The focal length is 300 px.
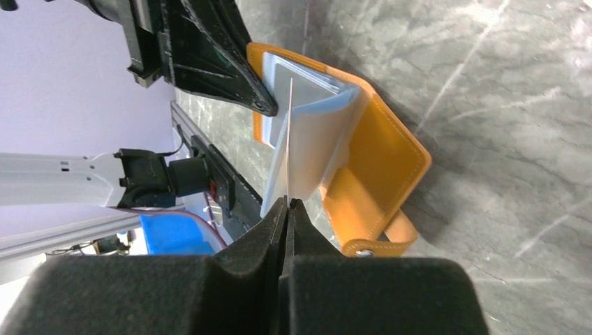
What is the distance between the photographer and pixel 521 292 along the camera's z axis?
0.461 ft

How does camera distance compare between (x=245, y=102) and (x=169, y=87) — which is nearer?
(x=245, y=102)

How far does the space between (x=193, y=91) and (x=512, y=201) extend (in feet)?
0.72

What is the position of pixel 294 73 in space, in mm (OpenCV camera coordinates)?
(-5, -61, 199)

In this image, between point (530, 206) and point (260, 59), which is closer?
point (530, 206)

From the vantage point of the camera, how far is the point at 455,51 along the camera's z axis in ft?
0.48

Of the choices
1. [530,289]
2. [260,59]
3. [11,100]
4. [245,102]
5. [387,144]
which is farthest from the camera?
[11,100]

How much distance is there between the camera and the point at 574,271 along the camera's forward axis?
122 millimetres

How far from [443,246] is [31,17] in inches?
28.74

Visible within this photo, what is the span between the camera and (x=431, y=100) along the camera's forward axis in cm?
16.2

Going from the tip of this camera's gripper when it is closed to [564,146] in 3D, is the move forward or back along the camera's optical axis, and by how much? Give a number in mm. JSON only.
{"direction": "back", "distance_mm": 32}

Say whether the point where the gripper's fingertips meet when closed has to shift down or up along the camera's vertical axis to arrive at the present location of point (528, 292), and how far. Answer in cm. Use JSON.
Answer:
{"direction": "down", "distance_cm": 4.0}

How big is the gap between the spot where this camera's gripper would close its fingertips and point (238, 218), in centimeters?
32.9

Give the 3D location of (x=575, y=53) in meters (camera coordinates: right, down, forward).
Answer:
(0.101, -0.041, 0.110)

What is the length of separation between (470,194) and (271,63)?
0.486ft

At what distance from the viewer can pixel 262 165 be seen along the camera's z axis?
36.3 centimetres

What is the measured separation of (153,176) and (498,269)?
0.44 metres

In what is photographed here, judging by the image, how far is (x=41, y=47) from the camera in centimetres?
55.3

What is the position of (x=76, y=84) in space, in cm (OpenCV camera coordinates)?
(-45.6, -16.5, 60.7)

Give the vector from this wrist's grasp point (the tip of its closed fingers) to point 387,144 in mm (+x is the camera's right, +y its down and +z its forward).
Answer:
(56, -32, 28)

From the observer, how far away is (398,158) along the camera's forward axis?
0.557 feet

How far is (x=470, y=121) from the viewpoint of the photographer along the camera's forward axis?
14.6 cm

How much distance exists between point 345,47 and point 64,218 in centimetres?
79.6

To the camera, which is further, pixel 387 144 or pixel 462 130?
pixel 387 144

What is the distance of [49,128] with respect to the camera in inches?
24.15

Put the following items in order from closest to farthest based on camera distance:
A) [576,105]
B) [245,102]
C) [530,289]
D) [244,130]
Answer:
[576,105] < [530,289] < [245,102] < [244,130]

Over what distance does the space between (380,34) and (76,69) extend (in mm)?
656
